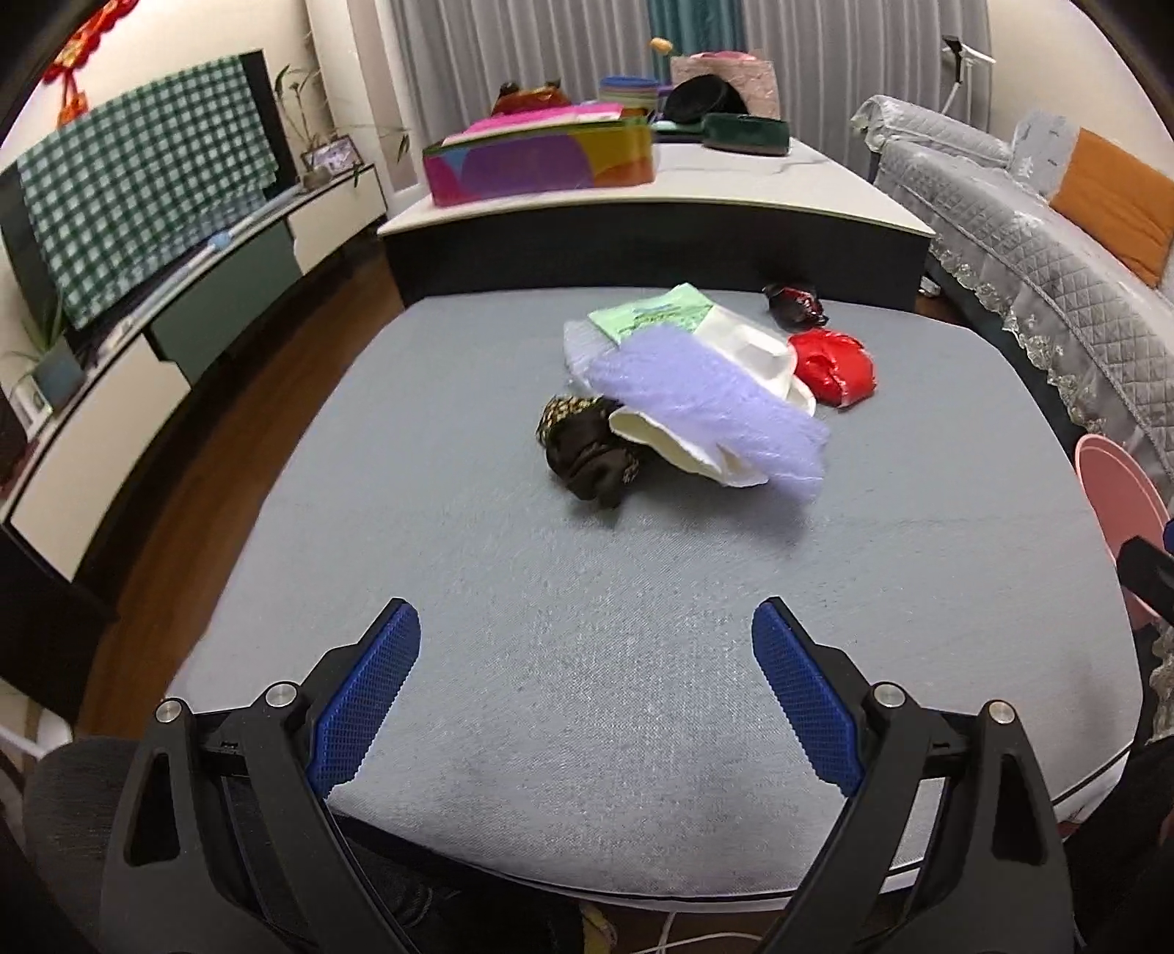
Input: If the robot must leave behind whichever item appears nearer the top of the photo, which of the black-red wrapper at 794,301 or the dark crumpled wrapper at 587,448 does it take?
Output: The dark crumpled wrapper
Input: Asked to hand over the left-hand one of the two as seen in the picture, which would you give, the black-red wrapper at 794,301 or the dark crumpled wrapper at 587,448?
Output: The dark crumpled wrapper
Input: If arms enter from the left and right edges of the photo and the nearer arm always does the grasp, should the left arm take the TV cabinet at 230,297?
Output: Yes
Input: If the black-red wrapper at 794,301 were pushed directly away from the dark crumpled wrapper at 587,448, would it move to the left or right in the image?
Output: Right
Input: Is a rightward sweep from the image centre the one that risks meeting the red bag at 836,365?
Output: Yes
